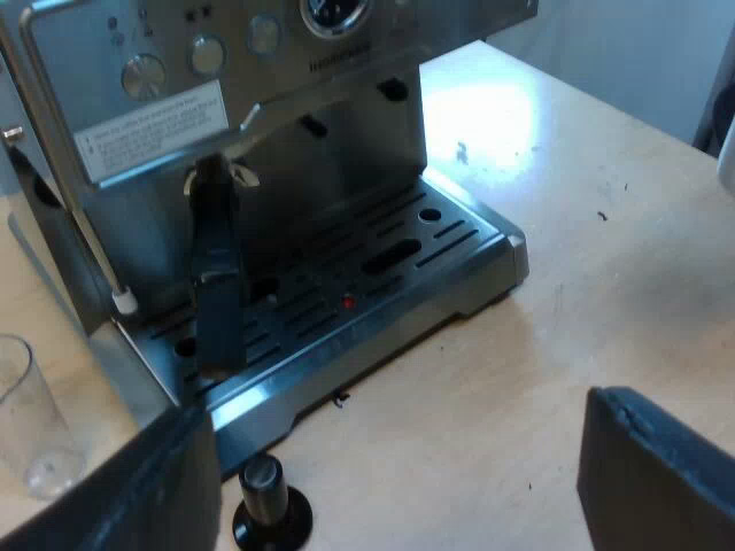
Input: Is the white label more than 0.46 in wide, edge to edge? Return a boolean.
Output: True
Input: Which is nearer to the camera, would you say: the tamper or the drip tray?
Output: The tamper.
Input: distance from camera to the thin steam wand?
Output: 17.0 in.
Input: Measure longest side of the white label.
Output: 2.7 in.
